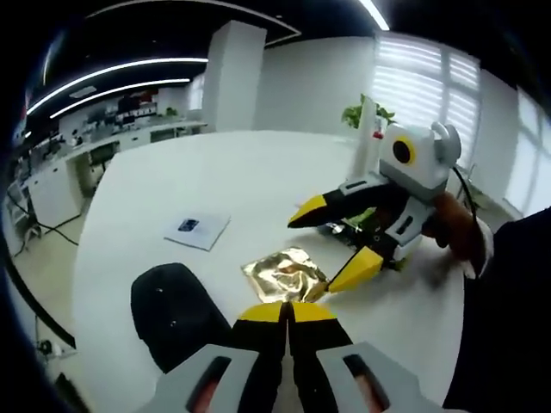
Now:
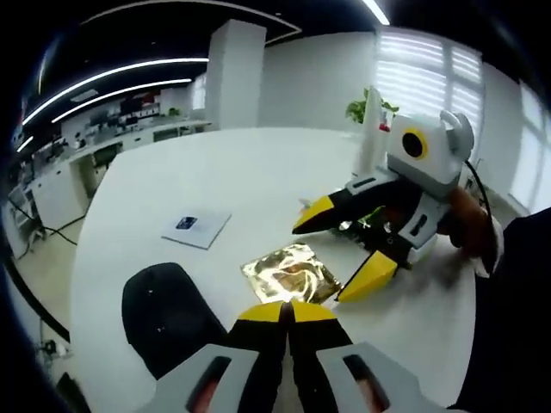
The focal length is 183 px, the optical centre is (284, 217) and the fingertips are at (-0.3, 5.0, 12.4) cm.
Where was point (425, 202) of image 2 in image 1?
[412, 205]
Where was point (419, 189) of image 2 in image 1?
[406, 193]
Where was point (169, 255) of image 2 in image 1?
[172, 256]
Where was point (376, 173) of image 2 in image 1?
[368, 177]
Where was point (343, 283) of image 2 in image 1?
[332, 277]
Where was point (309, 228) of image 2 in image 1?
[303, 223]
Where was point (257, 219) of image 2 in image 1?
[255, 222]
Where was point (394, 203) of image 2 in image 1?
[383, 204]
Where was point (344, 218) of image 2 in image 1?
[336, 217]
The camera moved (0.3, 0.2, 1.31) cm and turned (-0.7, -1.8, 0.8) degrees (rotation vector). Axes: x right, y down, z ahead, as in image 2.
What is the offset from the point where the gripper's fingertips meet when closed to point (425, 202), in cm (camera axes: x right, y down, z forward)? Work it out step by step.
Match in image 1: (412, 205)
Lens distortion: too large to triangulate
Estimated depth ≈ 13.2 cm
Right of the camera ≈ 13.2 cm
Down from the camera ≈ -1.4 cm
From the fingertips = (right, down, depth) - fingertips = (13.2, -1.4, 13.2) - (-0.3, 5.0, 12.4) = (13.5, -6.4, 0.8) cm
Between the fingers? no
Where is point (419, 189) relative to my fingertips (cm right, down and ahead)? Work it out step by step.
Match in image 1: (406, 193)
Lens distortion: too large to triangulate
Estimated depth ≈ 14.5 cm
Right of the camera ≈ 13.6 cm
Down from the camera ≈ -2.8 cm
From the fingertips = (right, down, depth) - fingertips = (13.6, -2.8, 14.5) - (-0.3, 5.0, 12.4) = (13.9, -7.8, 2.1) cm
Between the fingers? no
